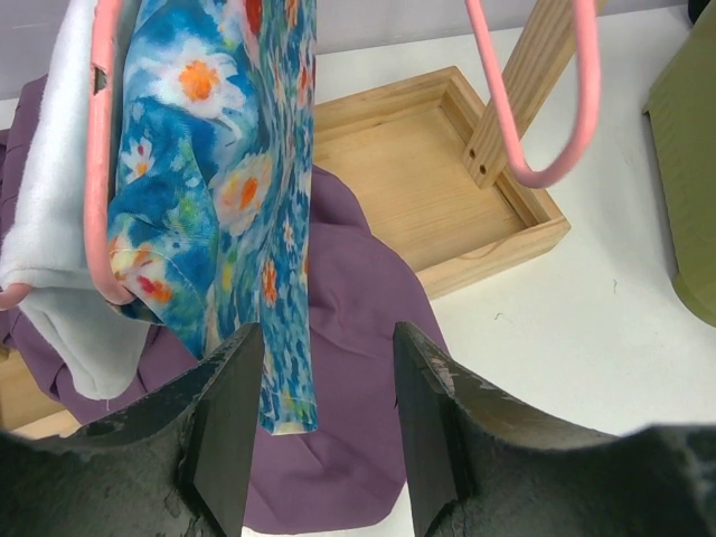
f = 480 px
Q1. depth of the point at [540, 95]
Report lengths in centimetres. Round it. Leave out the unit.
A1. 43

Q2. Of the point at [366, 413] and the point at [281, 67], which one is farther from the camera?
A2. point at [366, 413]

Q3. Checking: how far is the point at [562, 28] from my camera right now, in centimetres? Round it. Leave out the unit.
A3. 38

